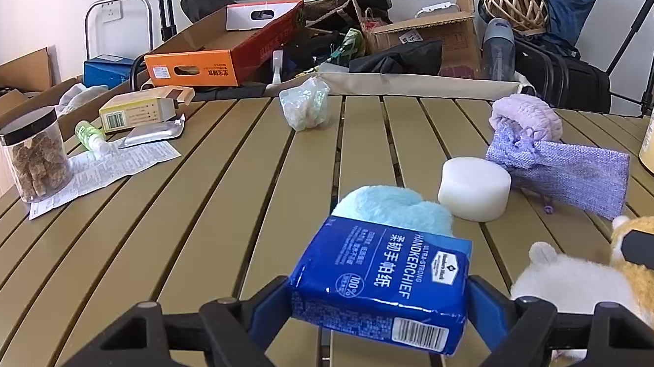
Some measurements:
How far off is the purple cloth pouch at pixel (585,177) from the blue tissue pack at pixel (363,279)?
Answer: Somewhere around 24.5 cm.
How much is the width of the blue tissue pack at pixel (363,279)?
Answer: That'd be about 6.7 cm.
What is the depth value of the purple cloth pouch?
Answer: Approximately 28.9 cm.
